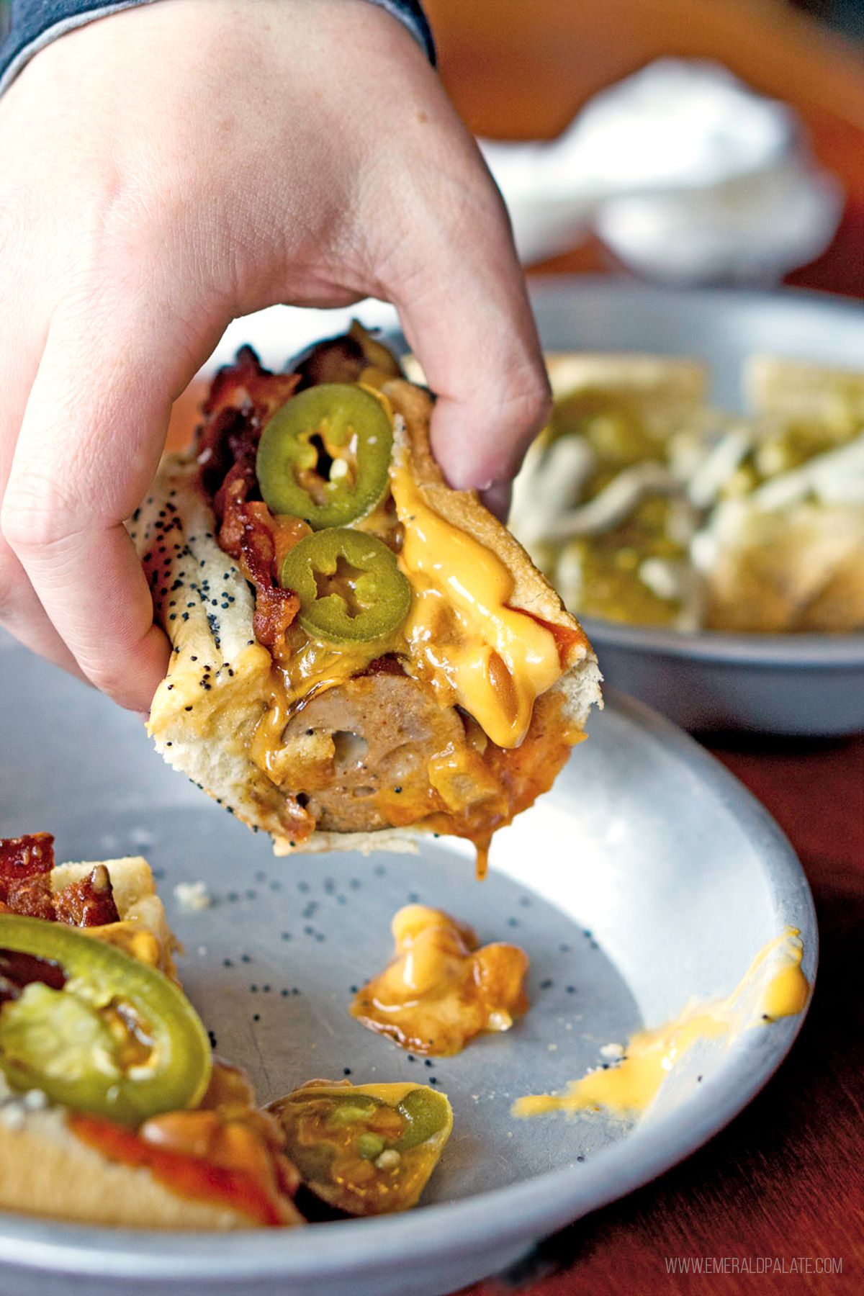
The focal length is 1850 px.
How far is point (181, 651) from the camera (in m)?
0.271
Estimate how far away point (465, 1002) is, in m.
0.291
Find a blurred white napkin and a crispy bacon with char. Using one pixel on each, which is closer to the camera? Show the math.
Blurred white napkin: pixel (675, 181), depth ~ 55.3 cm
Crispy bacon with char: pixel (241, 489), depth ~ 28.5 cm
Depths: 28.5 < 55.3
Closer to the camera: crispy bacon with char
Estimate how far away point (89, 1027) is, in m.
0.230
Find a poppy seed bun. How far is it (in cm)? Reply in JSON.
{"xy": [243, 667], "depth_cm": 26.7}
